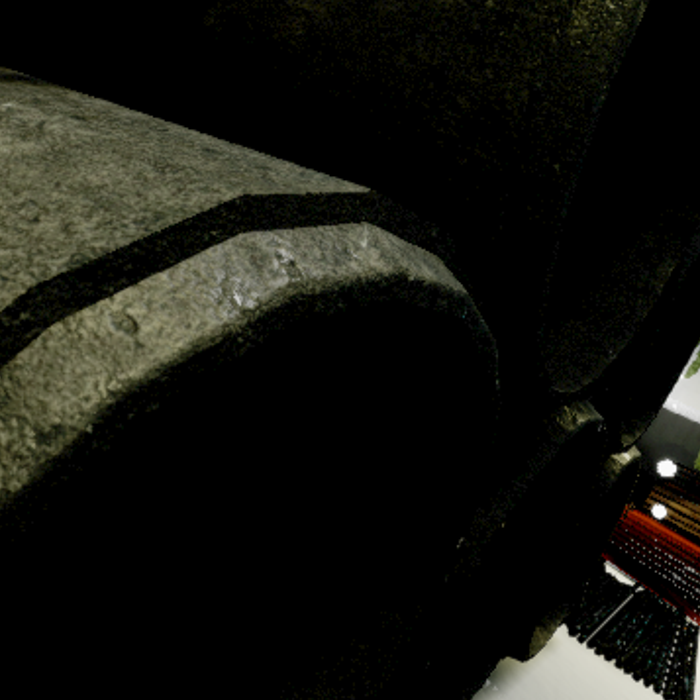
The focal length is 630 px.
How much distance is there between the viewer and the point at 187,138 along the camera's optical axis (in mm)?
1338

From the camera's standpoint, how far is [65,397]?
75 centimetres

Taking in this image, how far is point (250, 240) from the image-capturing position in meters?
0.96

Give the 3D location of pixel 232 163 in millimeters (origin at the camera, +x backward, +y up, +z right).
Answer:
(-1158, 341, -217)

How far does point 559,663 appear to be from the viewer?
5.14m

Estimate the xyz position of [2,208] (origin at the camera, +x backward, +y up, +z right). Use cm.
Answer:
(-91, 20, -51)

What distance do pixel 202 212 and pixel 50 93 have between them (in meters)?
1.01

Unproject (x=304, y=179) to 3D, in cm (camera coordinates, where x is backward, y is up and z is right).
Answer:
(-115, 31, -8)

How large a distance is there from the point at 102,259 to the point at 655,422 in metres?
30.7

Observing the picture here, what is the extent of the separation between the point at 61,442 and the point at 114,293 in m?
0.21

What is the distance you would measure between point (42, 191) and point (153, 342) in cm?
35

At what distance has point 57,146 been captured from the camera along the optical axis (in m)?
1.11

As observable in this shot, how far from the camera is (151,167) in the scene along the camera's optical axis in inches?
40.3

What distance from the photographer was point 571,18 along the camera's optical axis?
1.49m

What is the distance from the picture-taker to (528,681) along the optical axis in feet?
14.5

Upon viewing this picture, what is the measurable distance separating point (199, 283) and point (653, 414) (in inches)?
177

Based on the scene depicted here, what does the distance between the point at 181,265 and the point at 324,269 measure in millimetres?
230

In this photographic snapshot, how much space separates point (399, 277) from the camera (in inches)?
45.0
